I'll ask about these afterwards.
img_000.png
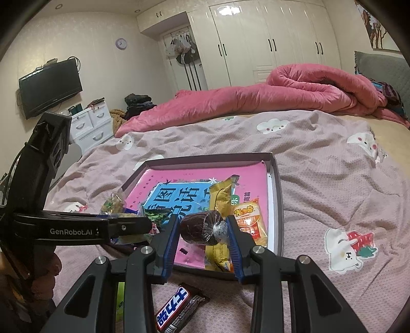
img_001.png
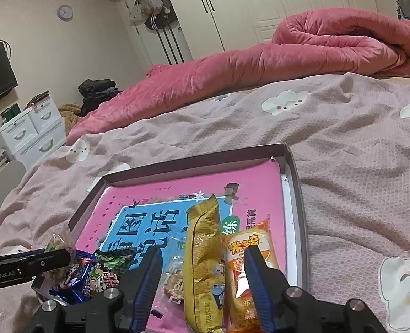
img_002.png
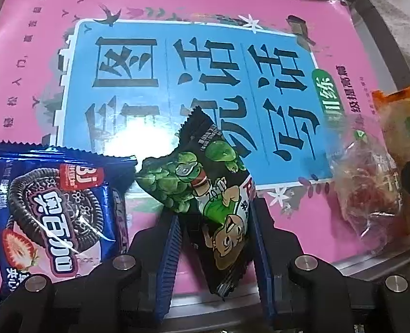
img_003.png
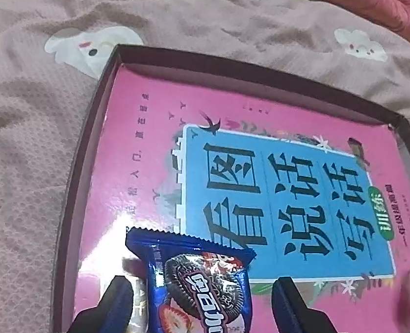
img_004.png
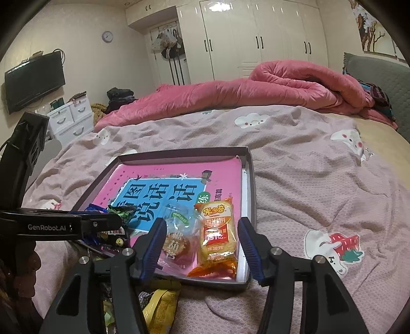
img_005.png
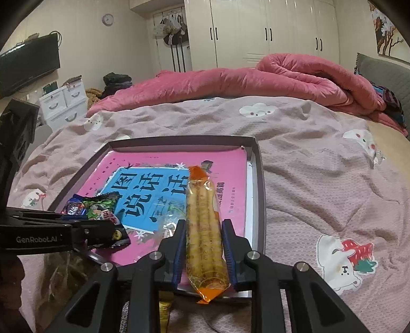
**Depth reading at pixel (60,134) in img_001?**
about 143.2 centimeters

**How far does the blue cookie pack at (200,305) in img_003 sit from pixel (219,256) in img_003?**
about 3.0 centimeters

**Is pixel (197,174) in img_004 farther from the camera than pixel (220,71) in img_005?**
no

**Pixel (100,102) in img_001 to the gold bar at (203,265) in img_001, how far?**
about 219.6 centimeters

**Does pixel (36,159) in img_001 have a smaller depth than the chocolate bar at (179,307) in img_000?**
no

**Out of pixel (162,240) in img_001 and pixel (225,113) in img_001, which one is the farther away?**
pixel (225,113) in img_001

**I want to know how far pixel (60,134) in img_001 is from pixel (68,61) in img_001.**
about 109.4 centimeters

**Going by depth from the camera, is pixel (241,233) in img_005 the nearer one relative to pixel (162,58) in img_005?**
yes

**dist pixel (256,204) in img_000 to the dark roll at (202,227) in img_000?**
about 11.7 centimeters

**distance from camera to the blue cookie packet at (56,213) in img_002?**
about 10.4 centimeters

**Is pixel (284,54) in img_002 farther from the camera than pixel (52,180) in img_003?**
yes

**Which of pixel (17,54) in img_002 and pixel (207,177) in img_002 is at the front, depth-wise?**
pixel (207,177) in img_002

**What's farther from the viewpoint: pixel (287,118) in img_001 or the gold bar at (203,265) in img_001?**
pixel (287,118) in img_001

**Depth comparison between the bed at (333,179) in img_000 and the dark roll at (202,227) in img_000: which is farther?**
the bed

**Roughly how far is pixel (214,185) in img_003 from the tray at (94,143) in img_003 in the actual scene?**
about 8.3 centimeters

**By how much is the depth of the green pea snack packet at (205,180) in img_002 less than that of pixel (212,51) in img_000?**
180.5 centimeters

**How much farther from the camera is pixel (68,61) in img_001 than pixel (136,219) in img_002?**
174.2 centimeters

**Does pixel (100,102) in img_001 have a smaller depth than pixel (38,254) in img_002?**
no

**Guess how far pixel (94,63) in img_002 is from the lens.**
about 15.7 centimeters

